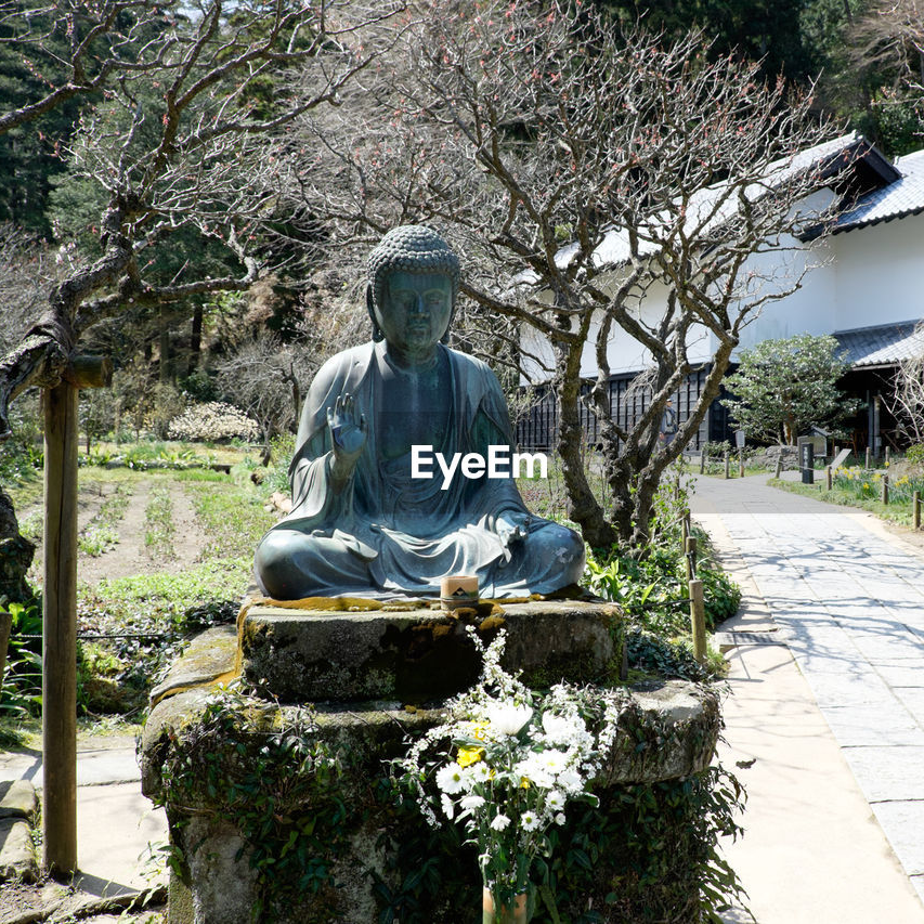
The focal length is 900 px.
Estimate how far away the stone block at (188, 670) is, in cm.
328.5
